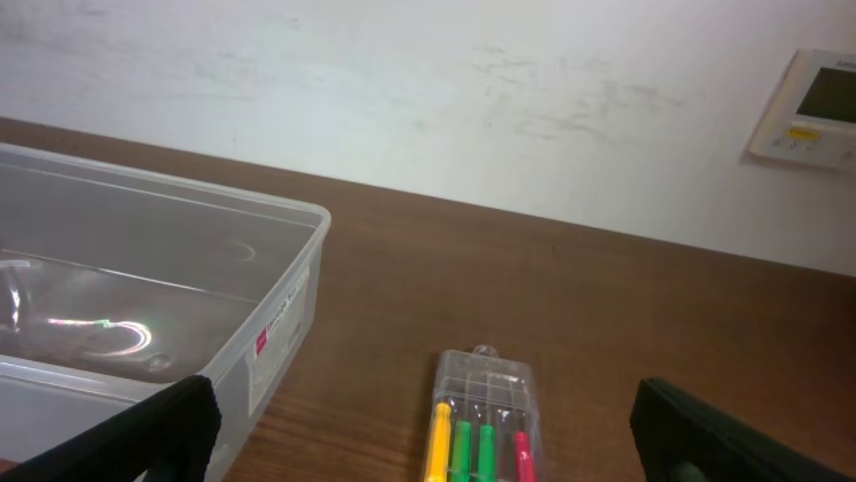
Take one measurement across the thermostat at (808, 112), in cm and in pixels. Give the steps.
Real size ≈ 12.6 cm
Endpoints: (801, 162), (817, 52)
Size in pixels = sqrt((817 - 801)^2 + (162 - 52)^2) = 111 px
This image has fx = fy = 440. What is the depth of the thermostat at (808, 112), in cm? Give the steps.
Depth = focal length * real size / size in pixels = 440 * 12.6 / 111 = 49.9 cm
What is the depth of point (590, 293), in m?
0.462
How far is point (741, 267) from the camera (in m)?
0.576
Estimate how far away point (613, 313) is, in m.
0.436
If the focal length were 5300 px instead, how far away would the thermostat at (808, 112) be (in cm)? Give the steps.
Depth = focal length * real size / size in pixels = 5300 * 12.6 / 111 = 601.6 cm
